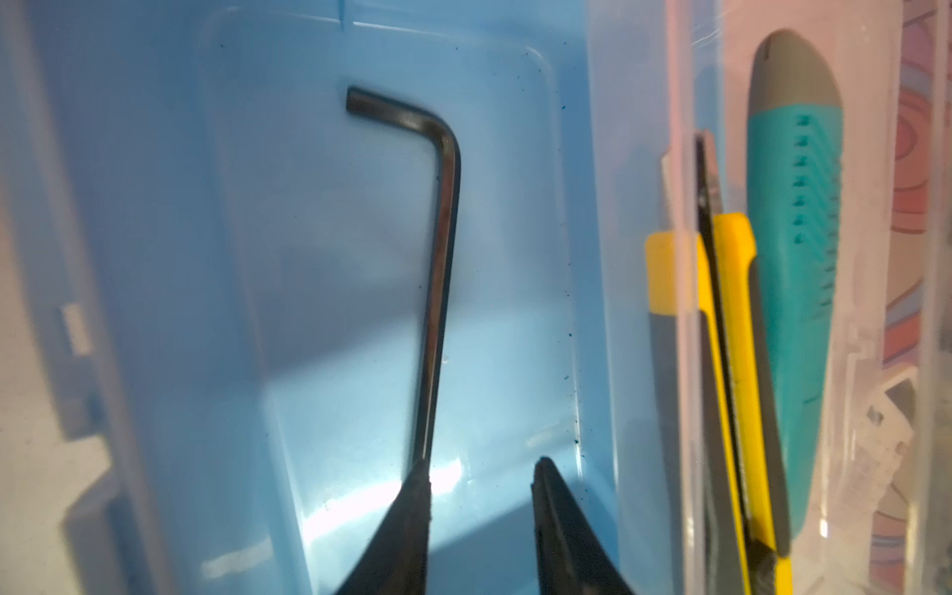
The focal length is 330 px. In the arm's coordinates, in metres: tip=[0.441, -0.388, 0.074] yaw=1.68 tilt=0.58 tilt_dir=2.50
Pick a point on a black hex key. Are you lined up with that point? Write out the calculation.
Black hex key: pixel (437, 288)
Spot straight below the gripper: (423, 412)
Error right in the image ≈ 0.007 m
Error up in the image ≈ 0.051 m
Image right, in the arm's axes = (cos(yaw), sin(yaw)) = (cos(1.68), sin(1.68)) = (-0.109, 0.994)
Image up, in the arm's axes = (-sin(yaw), cos(yaw)) = (-0.994, -0.109)
Move = error right · image right + error up · image up = 0.007 · (-0.109, 0.994) + 0.051 · (-0.994, -0.109) = (-0.051, 0.001) m
New position = tip + move = (0.441, -0.388) + (-0.051, 0.001) = (0.390, -0.387) m
Distance to move = √((-0.051)² + 0.001²) = 0.051 m
Lined up (within 0.02 m)? 0.051 ≥ 0.02, so no
